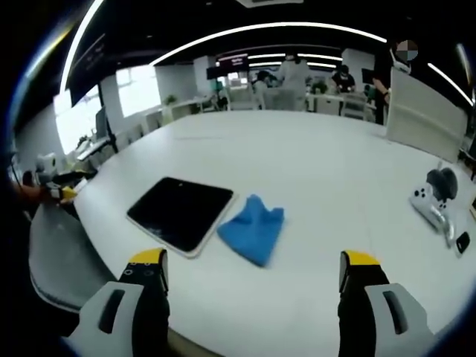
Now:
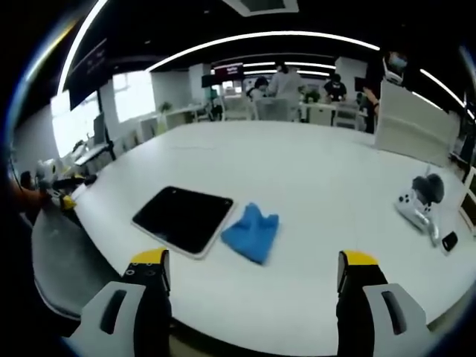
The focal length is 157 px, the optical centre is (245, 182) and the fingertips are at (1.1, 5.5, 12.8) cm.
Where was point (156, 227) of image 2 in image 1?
[150, 221]
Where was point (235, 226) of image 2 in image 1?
[234, 220]
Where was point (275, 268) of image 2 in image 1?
[278, 270]
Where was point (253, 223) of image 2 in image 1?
[255, 217]
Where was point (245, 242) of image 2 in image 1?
[245, 240]
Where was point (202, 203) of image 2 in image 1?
[200, 194]
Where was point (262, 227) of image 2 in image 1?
[264, 222]
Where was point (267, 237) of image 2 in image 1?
[270, 234]
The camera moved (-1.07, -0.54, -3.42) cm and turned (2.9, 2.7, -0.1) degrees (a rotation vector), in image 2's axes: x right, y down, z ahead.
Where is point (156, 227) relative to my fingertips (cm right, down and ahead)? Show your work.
Same point in image 1: (150, 221)
Lens distortion: significant, but it mostly cancels in the depth
Corrected for the turn = (150, 221) rotated by (-2.9, -2.7, 0.1) degrees = (138, 231)
Shift in x = 138 - 156 = -18 px
Pixels from centre = 138 - 245 = -107 px
Depth = (focal length · move right - pixels from centre · move ahead) / shift = (157 · (-1.07) - (-107) · (-3.42)) / (-18) = (-167.99 - 365.94) / (-18) = -533.93 / (-18) = 29.7 cm
Right of the camera ≈ -19.7 cm
Down from the camera ≈ 10.1 cm
Offset = (right, down, depth) - fingertips = (-19.7, 10.1, 29.7) - (1.1, 5.5, 12.8) = (-20.8, 4.6, 16.9) cm
If I closed now, would that point be between the fingertips? no
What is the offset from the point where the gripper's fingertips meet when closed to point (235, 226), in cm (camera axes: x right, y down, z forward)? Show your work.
Same point in image 1: (234, 220)
Lens distortion: small
Corrected for the turn = (234, 220) rotated by (-2.9, -2.7, 0.1) degrees = (226, 229)
Shift in x = 226 - 235 = -9 px, too small to triangulate
Depth ≈ 28.4 cm
Right of the camera ≈ -1.9 cm
Down from the camera ≈ 8.2 cm
Offset = (right, down, depth) - fingertips = (-1.9, 8.2, 28.4) - (1.1, 5.5, 12.8) = (-3.0, 2.7, 15.6) cm
If I closed now, would that point be between the fingertips? no
